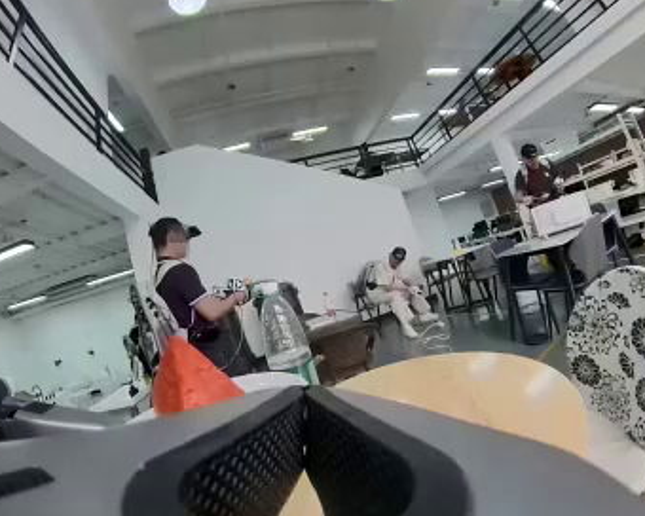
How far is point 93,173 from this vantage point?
6.983 ft

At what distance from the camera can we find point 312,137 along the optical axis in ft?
20.673

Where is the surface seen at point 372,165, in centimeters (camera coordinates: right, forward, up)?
(111.5, 610.3, 201.5)

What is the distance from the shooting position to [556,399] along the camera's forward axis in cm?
36.9

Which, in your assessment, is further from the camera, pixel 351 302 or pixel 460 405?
pixel 351 302

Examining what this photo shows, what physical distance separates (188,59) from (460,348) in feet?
19.503

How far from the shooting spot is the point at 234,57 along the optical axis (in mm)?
4567

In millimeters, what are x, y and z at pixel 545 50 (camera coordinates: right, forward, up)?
(3225, 2976, 2915)

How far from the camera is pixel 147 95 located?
424.6cm

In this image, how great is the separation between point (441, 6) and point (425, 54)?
0.945m

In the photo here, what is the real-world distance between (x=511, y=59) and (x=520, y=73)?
0.252 meters

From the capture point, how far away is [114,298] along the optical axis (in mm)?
4574

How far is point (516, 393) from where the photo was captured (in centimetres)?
43.2

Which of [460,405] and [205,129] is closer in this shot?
[460,405]

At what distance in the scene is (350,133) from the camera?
651.2 centimetres

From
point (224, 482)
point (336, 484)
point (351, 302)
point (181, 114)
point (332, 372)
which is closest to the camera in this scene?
point (224, 482)

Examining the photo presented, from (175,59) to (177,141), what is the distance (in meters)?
1.767

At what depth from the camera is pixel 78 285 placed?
439.1 cm

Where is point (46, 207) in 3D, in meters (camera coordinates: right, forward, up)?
(-3.011, 2.346, 0.537)

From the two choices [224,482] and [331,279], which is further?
[331,279]

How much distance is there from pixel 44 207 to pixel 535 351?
4736mm

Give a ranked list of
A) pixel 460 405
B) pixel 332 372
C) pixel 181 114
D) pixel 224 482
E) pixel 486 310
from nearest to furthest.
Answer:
1. pixel 224 482
2. pixel 460 405
3. pixel 332 372
4. pixel 486 310
5. pixel 181 114

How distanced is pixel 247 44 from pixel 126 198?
12.142 ft
